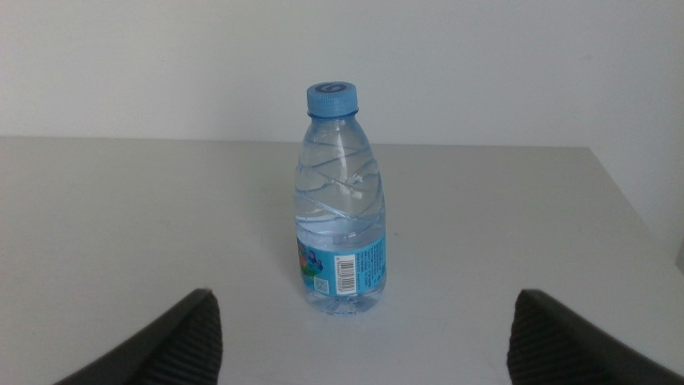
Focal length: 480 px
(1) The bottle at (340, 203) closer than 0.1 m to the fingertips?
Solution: No.
